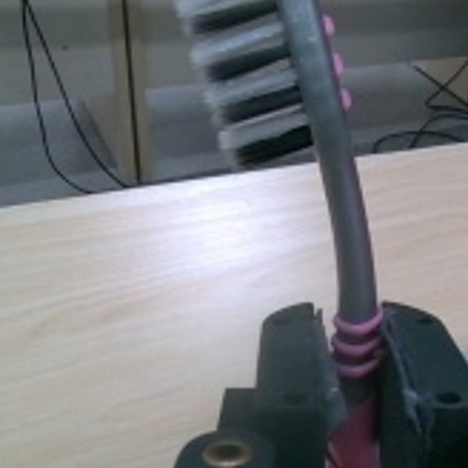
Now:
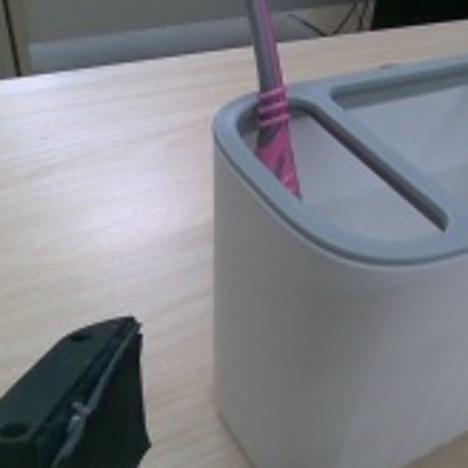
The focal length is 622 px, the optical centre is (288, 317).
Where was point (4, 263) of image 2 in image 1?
[65, 430]
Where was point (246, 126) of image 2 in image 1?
hidden
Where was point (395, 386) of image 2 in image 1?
out of view
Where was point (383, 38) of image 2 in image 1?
out of view
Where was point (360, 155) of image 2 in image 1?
out of view
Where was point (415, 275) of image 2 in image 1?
out of view
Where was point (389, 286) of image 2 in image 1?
out of view
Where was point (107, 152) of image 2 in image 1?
[187, 290]
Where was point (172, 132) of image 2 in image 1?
[257, 267]
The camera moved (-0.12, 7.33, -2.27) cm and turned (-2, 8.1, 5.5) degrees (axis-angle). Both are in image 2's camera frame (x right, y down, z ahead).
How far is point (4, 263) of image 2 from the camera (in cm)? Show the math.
Same point in image 1: (65, 430)
Lens distortion: small
Corrected for the turn = (65, 430) rotated by (2, -8.1, -5.5) degrees = (-26, 440)
Parallax in y = 440 - 263 = 177 px
Pixels from centre = 440 - 317 = 123 px
Depth = (focal length * move down - pixels from centre * move ahead) / parallax = (622 * 7.33 - 123 * (-2.27)) / 177 = (4559.26 - (-279.21)) / 177 = 4838.47 / 177 = 27.3 cm
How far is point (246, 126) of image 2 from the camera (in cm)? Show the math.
Same point in image 1: hidden, so can't triangulate
Depth by eye ~ 16.3 cm
